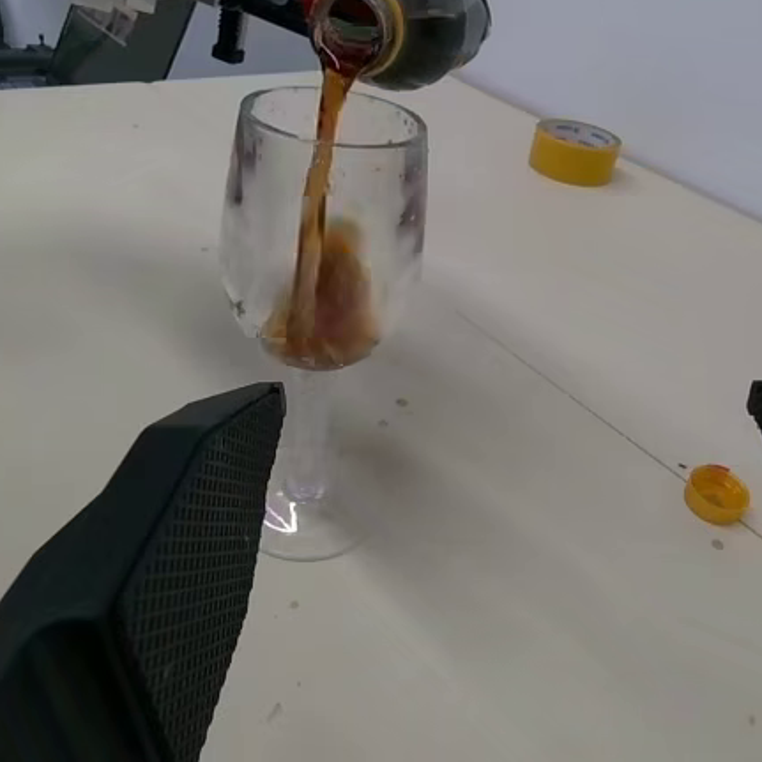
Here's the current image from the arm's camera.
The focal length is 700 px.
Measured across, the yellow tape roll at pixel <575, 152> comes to 0.083 metres.
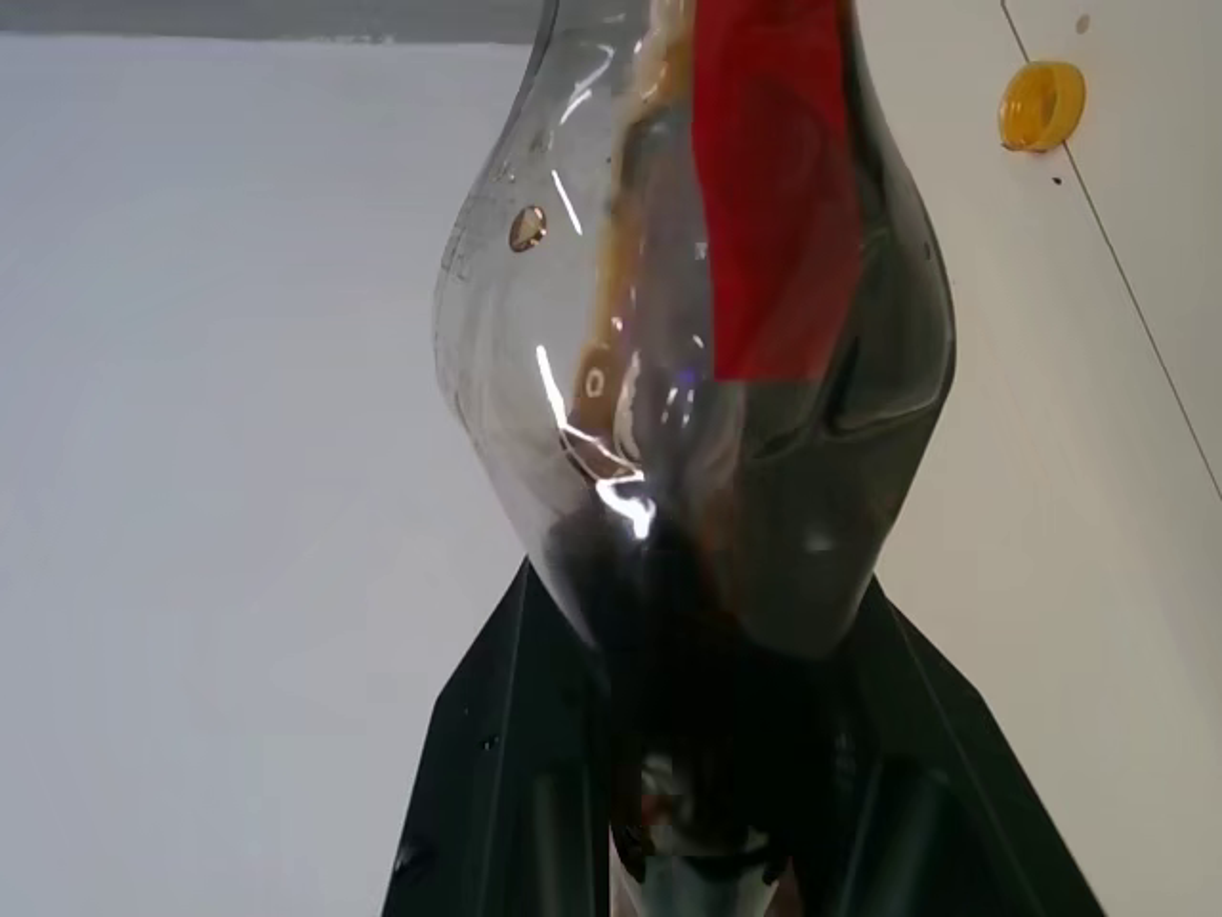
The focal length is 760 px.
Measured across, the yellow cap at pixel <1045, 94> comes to 0.032 metres.
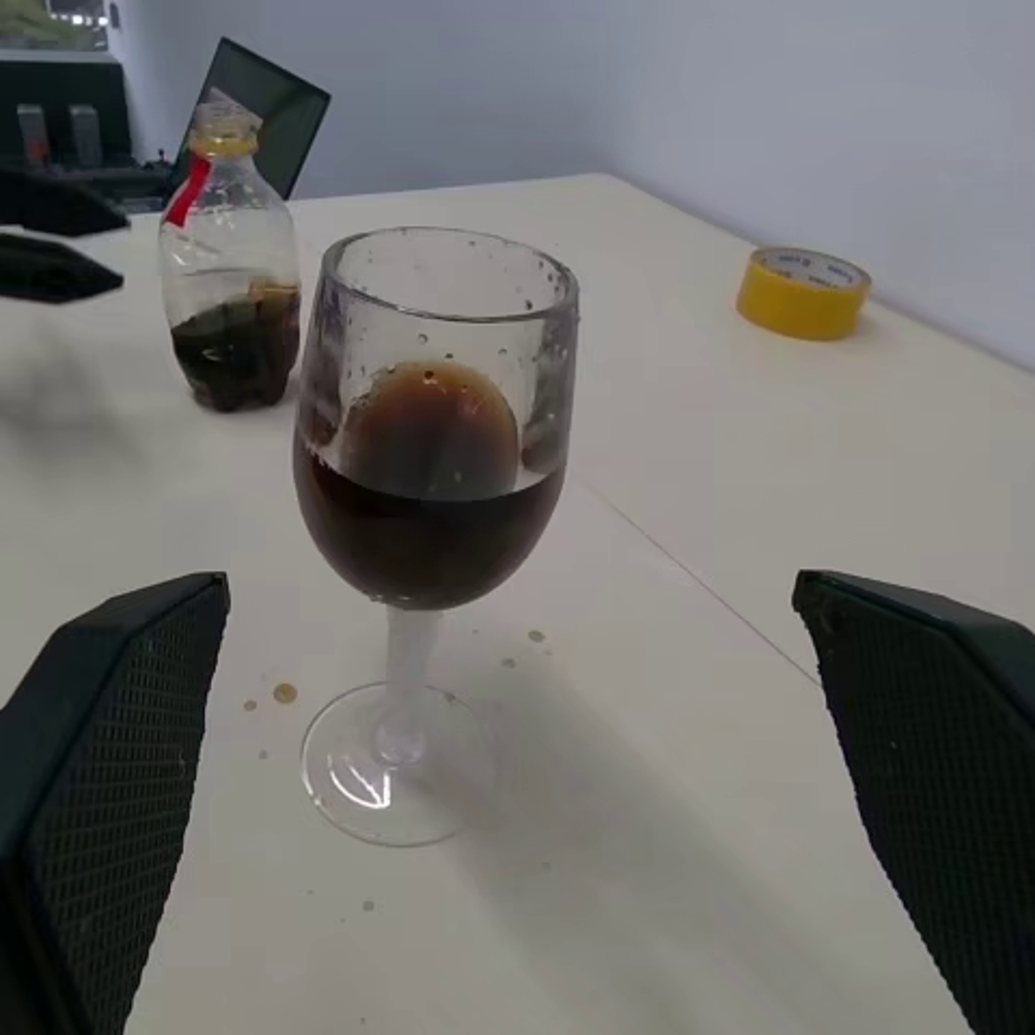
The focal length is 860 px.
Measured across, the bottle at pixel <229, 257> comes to 0.066 metres.
